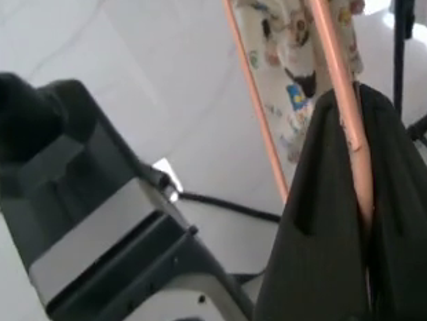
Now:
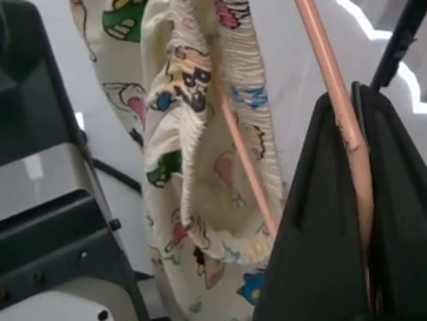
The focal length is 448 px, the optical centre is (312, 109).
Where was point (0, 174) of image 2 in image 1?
[95, 217]
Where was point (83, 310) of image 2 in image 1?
[186, 299]
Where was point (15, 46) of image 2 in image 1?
[74, 117]
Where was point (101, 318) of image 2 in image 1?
[201, 301]
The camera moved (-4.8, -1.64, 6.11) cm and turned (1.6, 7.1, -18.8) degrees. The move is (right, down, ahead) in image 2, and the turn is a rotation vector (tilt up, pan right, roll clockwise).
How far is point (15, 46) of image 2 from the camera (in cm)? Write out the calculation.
In image 1: (74, 117)
Lens distortion: small
Without the rotation = (74, 117) rotated by (-1.6, -7.1, 18.8) degrees = (8, 38)
Parallax in y = 38 − 46 = -8 px, too small to triangulate
Estimated depth ≈ 44.7 cm
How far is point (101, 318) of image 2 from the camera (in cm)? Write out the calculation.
In image 1: (201, 301)
Lens distortion: small
Without the rotation = (201, 301) rotated by (-1.6, -7.1, 18.8) degrees = (76, 267)
Parallax in y = 267 − 318 = -51 px
Pixels from centre = 267 − 109 = 158 px
Depth = (focal length × move down − pixels from centre × move ahead) ÷ parallax = (448 × (-1.64) − 158 × 6.11) ÷ (-51) = (-734.72 − 965.38) ÷ (-51) = -1700.1 ÷ (-51) = 33.3 cm
